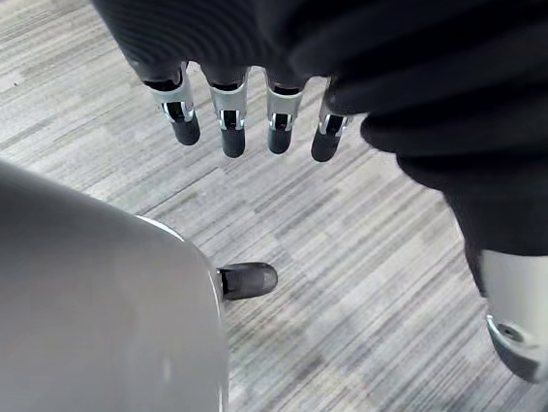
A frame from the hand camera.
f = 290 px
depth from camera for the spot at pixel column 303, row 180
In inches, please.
25.5 in
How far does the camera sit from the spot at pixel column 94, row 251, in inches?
6.5 in
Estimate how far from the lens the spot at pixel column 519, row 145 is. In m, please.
0.086 m
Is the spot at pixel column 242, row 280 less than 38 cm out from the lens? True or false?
false
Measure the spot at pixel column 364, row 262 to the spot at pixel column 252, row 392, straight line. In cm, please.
32.6 cm
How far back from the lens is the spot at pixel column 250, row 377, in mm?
530 mm
